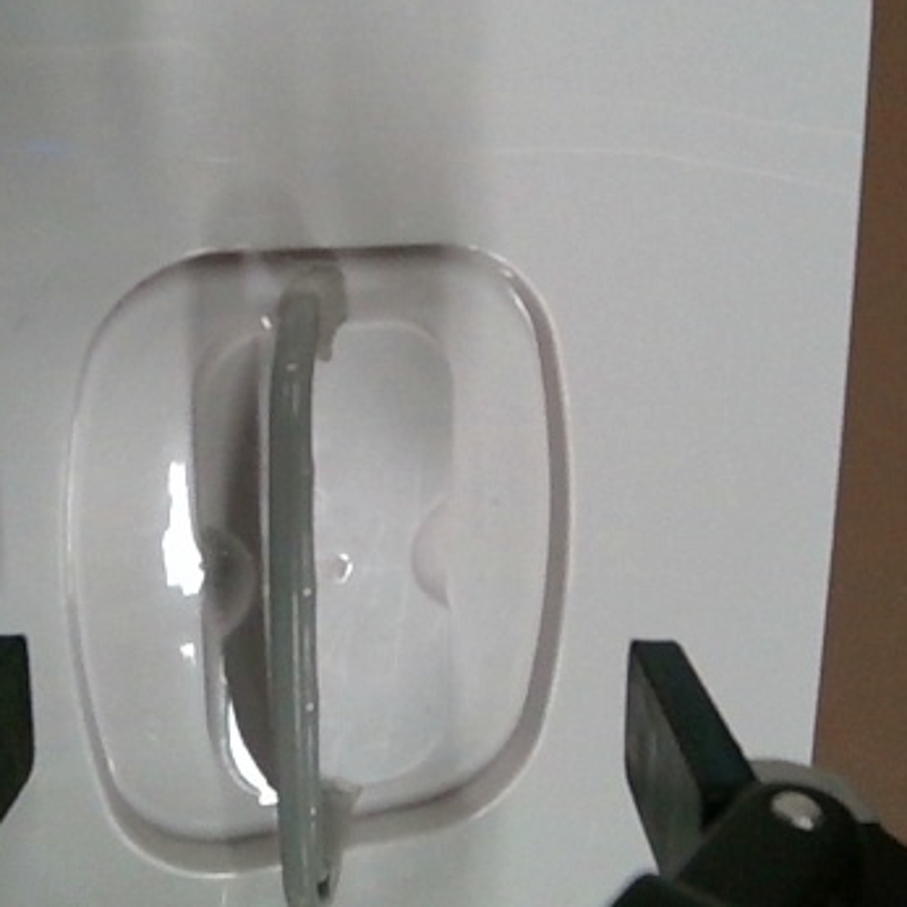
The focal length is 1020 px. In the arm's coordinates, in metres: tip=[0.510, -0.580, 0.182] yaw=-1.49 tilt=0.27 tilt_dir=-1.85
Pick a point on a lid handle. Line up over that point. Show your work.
Lid handle: at (296, 560)
Spot straight below the gripper: (295, 601)
Error right in the image ≈ 0.001 m
Error up in the image ≈ 0.008 m
Image right, in the arm's axes = (cos(yaw), sin(yaw)) = (cos(-1.49), sin(-1.49)) = (0.081, -0.997)
Image up, in the arm's axes = (-sin(yaw), cos(yaw)) = (0.997, 0.081)
Move = error right × image right + error up × image up = 0.001 × (0.081, -0.997) + 0.008 × (0.997, 0.081) = (0.008, 0.000) m
Goal = tip + move = (0.510, -0.580) + (0.008, 0.000) = (0.518, -0.580) m
Distance to move = √(0.008² + 0.000²) = 0.008 m
Lined up already (within 0.02 m)? 0.008 < 0.02, so yes
